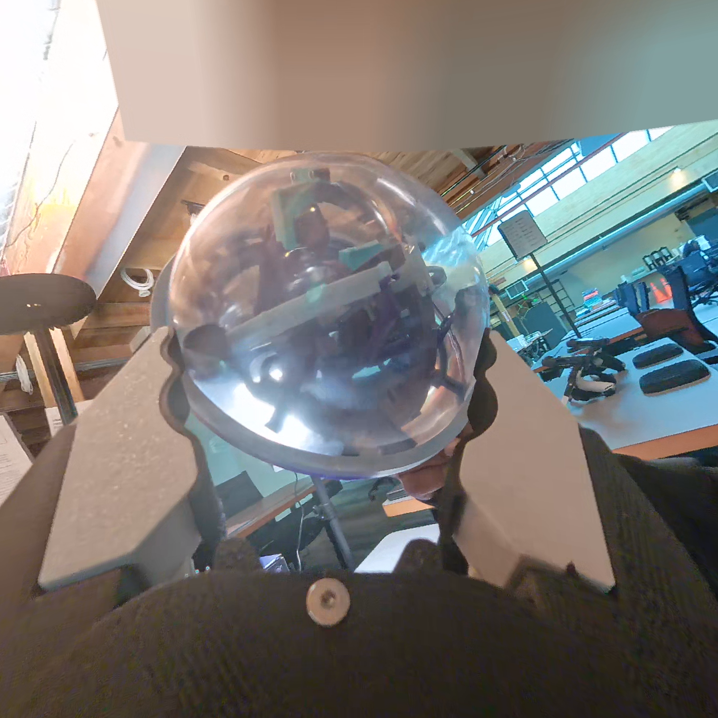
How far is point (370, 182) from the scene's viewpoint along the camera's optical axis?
123mm

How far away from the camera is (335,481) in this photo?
240.7 centimetres

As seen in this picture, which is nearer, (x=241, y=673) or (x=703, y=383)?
(x=241, y=673)

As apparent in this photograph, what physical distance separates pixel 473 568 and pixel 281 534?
252.8 centimetres

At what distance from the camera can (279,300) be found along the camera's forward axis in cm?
11.3

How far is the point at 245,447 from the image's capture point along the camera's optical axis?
0.387 feet

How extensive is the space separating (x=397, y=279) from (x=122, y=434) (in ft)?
0.291

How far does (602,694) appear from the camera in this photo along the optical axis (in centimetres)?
4.6

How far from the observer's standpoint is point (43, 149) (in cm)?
168.7

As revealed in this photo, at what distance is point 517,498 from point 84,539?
0.078 meters

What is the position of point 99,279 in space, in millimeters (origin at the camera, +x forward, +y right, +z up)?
(2084, -1611, 497)

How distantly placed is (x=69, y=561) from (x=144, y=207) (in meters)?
2.096

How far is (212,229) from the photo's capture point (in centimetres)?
11.7

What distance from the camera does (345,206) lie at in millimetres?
120

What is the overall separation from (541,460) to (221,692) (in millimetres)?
69

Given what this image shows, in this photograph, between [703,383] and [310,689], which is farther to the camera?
[703,383]

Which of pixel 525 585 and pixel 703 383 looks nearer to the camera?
pixel 525 585

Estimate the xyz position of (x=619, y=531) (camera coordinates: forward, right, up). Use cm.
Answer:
(6.7, 4.5, -3.0)

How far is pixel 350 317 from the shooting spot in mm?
115

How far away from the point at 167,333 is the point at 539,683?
0.388ft

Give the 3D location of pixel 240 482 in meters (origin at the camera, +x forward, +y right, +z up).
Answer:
(2.841, -0.979, -0.988)
